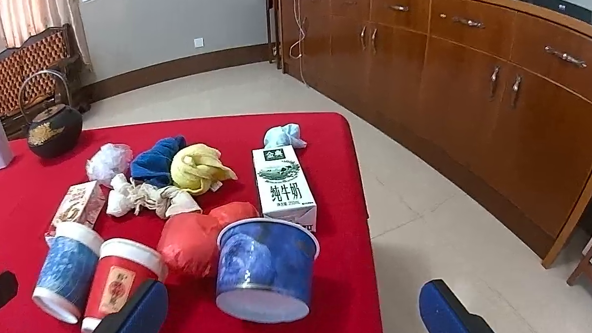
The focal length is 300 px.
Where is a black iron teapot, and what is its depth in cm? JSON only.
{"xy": [53, 131], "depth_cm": 47.5}
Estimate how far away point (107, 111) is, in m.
2.084
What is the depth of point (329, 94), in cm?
186.1
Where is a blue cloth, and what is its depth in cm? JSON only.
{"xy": [151, 165], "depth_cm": 37.9}
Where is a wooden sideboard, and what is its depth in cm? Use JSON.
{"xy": [509, 94], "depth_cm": 75.3}
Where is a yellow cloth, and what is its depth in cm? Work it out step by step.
Position in the image: (197, 169)
Edges: (173, 182), (219, 158)
Size in pixels = √((219 − 173)² + (182 − 158)²) = 52 px
Real size ≈ 6.4 cm
Depth = focal length × real size ÷ size in pixels = 300 × 6.4 ÷ 52 = 36.9 cm
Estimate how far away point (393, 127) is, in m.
1.396
